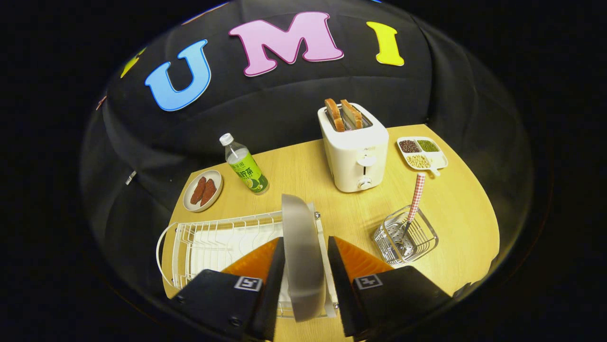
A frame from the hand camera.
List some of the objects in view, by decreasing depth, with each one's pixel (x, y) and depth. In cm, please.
- white divided plate: [215, 175], 52.0 cm
- reddish brown food: [210, 189], 46.4 cm
- reddish brown food: [197, 195], 45.9 cm
- white divided plate: [436, 160], 34.6 cm
- green labeled bottle: [237, 156], 32.6 cm
- white dish rack: [213, 245], 32.3 cm
- bread slice: [354, 115], 28.2 cm
- bread slice: [332, 109], 28.0 cm
- white toaster: [356, 158], 27.1 cm
- metal wire basket: [398, 223], 25.2 cm
- red checkered handle utensil: [421, 176], 18.4 cm

